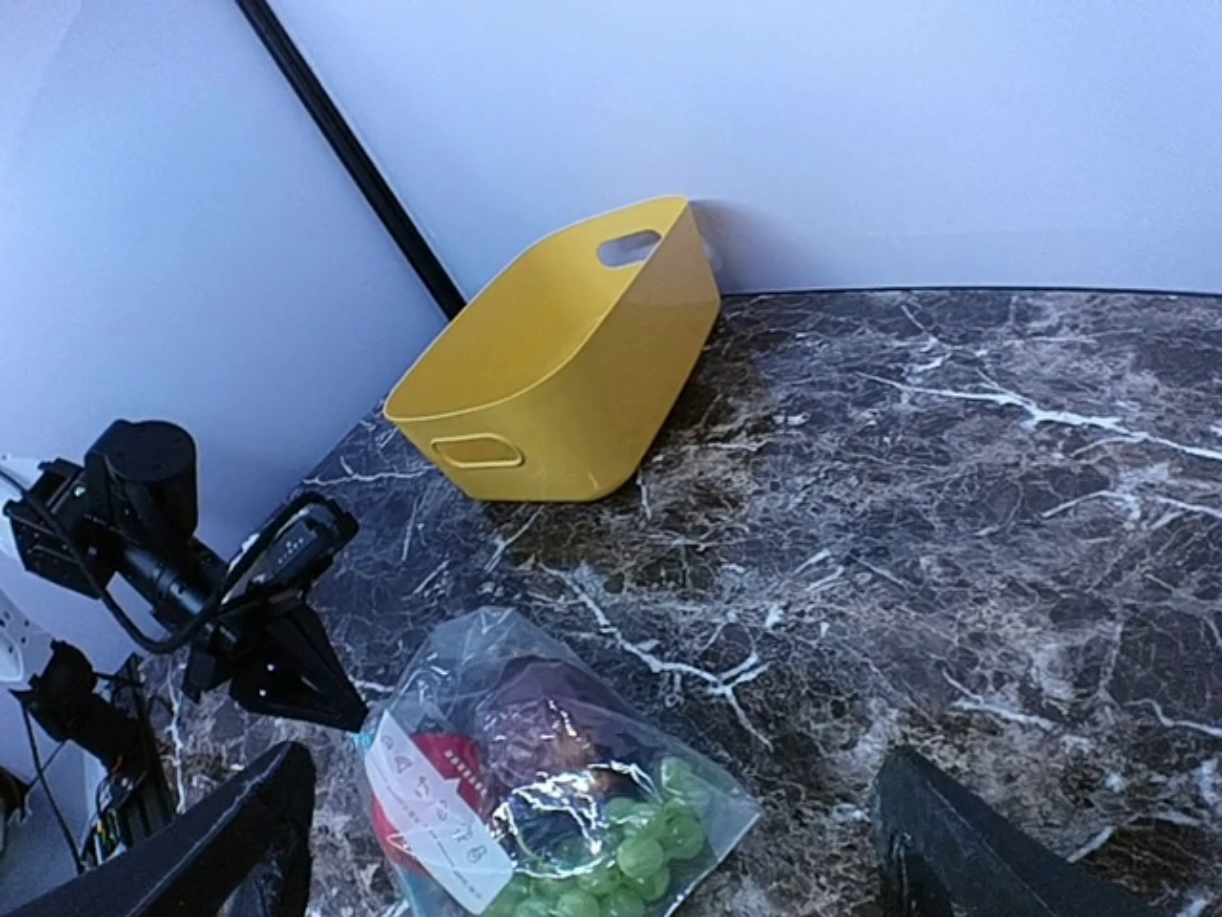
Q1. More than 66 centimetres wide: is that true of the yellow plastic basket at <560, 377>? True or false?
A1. false

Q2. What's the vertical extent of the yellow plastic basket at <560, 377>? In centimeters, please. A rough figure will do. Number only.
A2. 12

